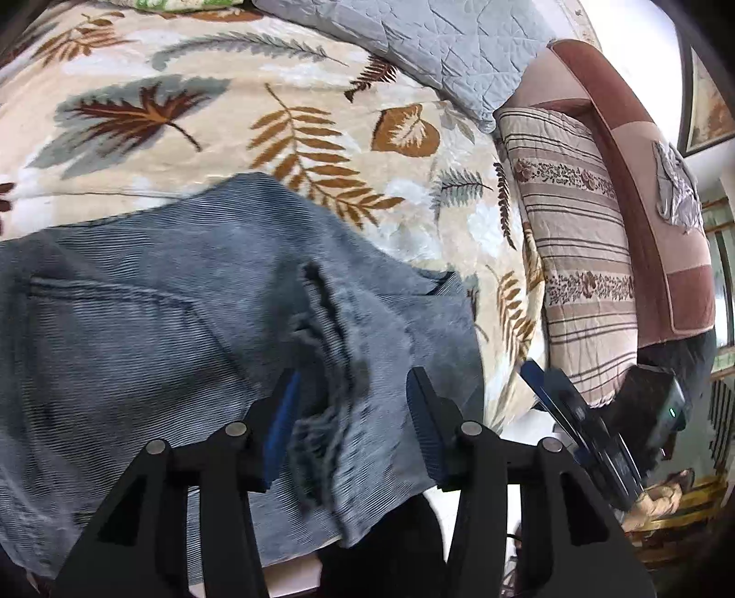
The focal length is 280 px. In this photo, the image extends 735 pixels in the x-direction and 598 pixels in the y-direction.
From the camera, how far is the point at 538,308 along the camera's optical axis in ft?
1.370

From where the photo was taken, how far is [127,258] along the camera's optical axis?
0.371 ft

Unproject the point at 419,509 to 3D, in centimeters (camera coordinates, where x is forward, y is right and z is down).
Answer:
(21.9, 6.5, 20.9)

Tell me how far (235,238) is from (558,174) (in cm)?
66.6

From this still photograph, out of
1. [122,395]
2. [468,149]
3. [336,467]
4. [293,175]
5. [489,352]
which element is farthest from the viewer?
[468,149]

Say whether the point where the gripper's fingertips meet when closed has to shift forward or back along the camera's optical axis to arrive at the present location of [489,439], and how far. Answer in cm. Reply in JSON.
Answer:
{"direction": "back", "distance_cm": 6.2}

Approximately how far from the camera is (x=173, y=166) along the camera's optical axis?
0.150 metres

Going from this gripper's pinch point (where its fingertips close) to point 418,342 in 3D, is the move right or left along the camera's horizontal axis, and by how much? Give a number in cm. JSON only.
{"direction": "right", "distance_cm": 4.6}

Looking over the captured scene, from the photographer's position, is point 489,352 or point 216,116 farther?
point 489,352

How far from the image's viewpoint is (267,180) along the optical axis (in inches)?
6.08

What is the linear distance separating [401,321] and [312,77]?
0.284m

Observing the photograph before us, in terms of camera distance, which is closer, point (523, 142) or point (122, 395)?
point (122, 395)

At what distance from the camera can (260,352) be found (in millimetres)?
150

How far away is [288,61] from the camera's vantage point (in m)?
0.231

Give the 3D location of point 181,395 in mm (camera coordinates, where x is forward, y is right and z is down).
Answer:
(119, -88, 49)

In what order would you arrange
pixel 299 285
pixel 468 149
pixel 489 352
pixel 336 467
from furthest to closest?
pixel 468 149
pixel 489 352
pixel 299 285
pixel 336 467

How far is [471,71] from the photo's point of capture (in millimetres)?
368

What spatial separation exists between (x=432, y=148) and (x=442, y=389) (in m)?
0.329

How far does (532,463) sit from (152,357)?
164 mm

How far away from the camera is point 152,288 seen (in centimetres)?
12.0

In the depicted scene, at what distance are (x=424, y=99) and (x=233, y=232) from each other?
16.96 inches

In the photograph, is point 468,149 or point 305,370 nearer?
point 305,370

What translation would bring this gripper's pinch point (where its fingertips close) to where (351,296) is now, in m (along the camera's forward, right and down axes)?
(0.024, -0.001, -0.037)

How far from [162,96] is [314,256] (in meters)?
0.195

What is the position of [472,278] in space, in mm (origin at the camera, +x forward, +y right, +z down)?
(331, 148, -27)

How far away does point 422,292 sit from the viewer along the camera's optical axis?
0.700ft

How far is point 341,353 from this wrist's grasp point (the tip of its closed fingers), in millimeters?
16
